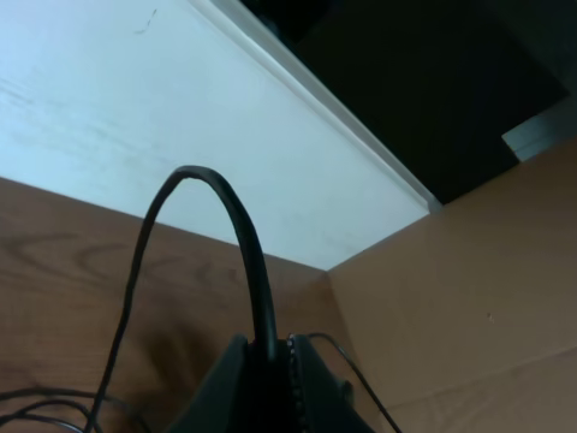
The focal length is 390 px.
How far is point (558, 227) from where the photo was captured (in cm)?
91.1

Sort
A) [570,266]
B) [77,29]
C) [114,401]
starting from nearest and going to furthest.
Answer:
[77,29]
[114,401]
[570,266]

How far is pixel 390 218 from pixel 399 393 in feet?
1.476

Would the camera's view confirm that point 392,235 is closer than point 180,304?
No

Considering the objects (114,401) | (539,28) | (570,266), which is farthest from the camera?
(539,28)

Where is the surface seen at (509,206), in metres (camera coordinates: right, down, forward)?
(0.540, -0.025, 0.981)

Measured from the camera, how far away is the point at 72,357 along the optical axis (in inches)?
18.42

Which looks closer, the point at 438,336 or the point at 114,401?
the point at 114,401

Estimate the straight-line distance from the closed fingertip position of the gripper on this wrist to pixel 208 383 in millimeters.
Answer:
29

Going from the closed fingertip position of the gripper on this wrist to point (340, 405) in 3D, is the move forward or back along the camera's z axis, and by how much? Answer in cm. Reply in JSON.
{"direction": "back", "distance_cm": 3.3}

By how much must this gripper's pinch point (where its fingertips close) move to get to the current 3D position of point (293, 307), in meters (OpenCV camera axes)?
(0.018, 0.188, 0.865)

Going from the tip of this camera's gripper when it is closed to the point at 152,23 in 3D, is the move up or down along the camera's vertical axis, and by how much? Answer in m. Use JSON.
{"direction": "up", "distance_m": 0.237}

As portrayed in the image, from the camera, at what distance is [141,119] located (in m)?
0.502

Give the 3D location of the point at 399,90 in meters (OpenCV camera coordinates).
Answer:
(0.280, -0.319, 1.003)

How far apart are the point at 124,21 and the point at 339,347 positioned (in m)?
0.905

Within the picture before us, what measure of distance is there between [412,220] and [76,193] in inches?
33.16

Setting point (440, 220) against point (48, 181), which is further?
point (440, 220)

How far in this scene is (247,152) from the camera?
627 millimetres

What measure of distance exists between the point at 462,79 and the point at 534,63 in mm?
171

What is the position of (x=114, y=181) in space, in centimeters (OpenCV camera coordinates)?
(-26.6, -5.4, 58.4)

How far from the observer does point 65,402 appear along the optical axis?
1.432 feet

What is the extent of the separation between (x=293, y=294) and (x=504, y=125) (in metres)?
0.696

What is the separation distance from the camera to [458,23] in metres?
0.931

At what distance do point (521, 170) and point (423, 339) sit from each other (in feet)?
1.599

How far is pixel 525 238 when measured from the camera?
3.093ft

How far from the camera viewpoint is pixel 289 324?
0.903 meters

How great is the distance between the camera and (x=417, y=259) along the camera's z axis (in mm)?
1073
